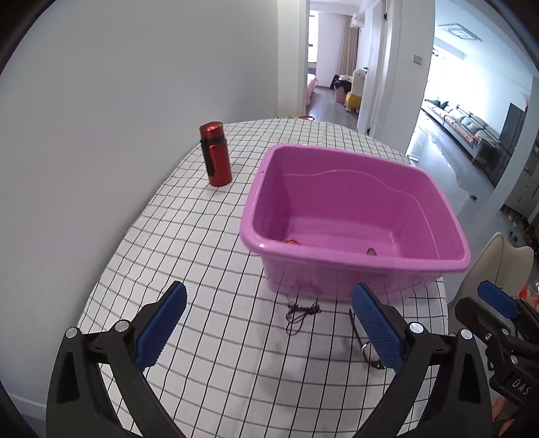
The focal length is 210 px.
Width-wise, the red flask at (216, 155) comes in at 0.068 meters.
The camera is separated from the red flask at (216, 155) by 0.518 meters.
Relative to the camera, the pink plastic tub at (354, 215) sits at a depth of 0.465 meters.
